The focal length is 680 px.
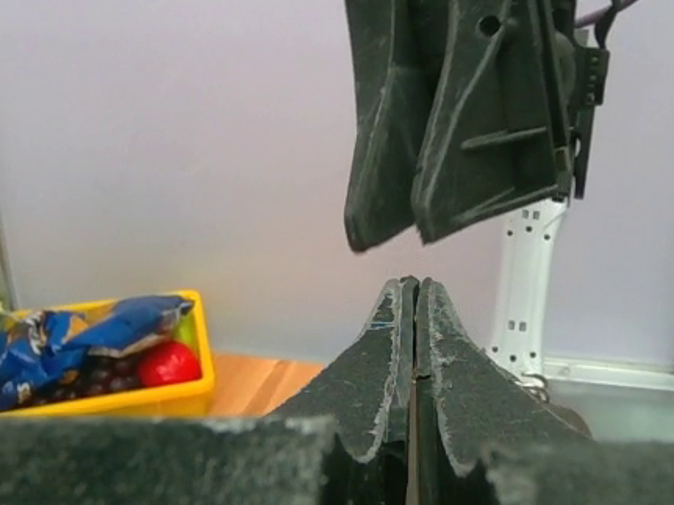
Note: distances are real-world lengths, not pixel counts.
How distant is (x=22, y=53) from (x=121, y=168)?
19.5 cm

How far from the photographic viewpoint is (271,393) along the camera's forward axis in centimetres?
88.9

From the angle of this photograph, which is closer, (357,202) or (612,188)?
(357,202)

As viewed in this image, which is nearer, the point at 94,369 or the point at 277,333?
the point at 94,369

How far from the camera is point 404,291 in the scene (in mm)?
134

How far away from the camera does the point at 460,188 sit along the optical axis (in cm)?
20.2

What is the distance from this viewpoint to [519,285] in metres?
0.594

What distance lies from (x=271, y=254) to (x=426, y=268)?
8.69 inches

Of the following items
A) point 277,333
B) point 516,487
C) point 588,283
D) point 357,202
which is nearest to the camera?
point 516,487

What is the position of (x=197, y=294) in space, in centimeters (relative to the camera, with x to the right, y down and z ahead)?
(-19.2, 5.8, 98.6)

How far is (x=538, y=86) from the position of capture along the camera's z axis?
0.746 feet

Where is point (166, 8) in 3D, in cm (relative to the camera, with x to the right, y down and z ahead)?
(-21.5, -31.1, 87.4)

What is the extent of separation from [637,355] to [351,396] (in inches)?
36.23

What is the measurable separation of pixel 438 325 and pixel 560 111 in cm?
15.7

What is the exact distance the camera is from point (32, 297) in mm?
1111

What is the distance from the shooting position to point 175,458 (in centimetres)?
3.5

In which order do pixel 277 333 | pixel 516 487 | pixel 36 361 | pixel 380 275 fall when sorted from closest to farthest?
pixel 516 487 → pixel 36 361 → pixel 380 275 → pixel 277 333

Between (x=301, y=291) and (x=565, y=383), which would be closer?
(x=565, y=383)

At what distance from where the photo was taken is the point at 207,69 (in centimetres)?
89.3

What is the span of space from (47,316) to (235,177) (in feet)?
0.943

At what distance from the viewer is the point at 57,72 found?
37.28 inches

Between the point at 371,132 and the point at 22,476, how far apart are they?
19.2 cm

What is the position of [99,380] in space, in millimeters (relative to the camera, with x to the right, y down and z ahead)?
(-262, 142, 800)
